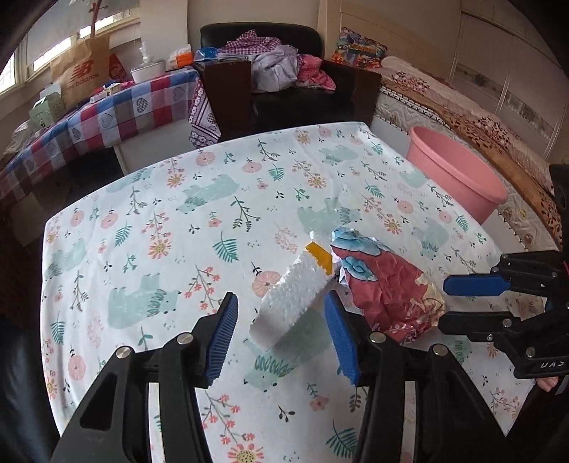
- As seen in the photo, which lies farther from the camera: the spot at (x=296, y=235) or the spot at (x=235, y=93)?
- The spot at (x=235, y=93) sits farther back.
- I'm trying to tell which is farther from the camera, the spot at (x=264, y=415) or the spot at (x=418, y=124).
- The spot at (x=418, y=124) is farther.
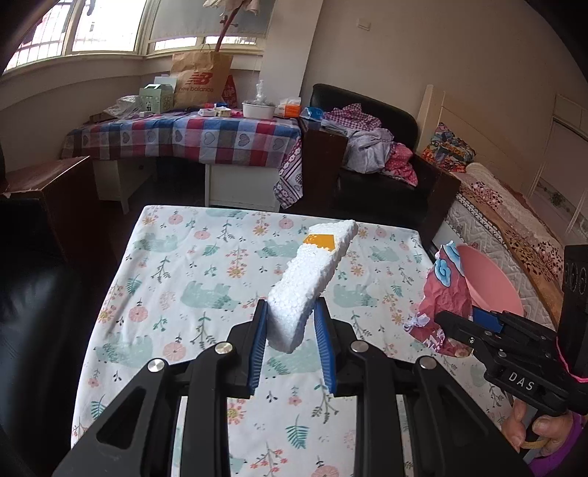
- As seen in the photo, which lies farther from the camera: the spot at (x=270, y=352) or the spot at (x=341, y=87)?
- The spot at (x=341, y=87) sits farther back.
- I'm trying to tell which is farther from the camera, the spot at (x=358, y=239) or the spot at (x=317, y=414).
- The spot at (x=358, y=239) is farther.
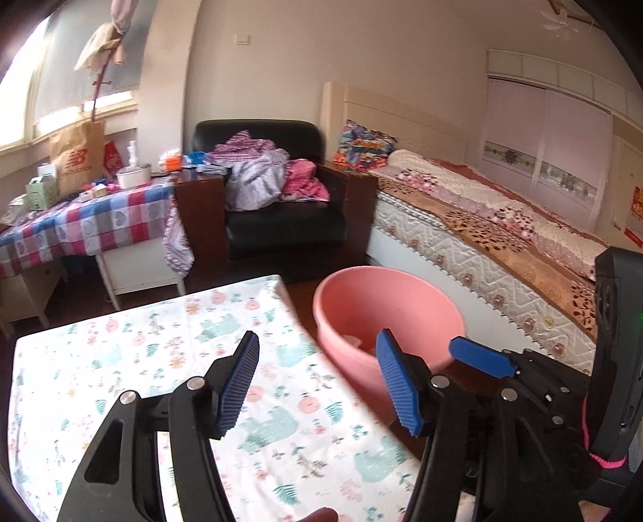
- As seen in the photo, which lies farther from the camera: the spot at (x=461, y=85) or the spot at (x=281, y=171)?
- The spot at (x=461, y=85) sits farther back.
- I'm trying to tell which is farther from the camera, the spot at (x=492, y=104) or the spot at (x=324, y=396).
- The spot at (x=492, y=104) is farther.
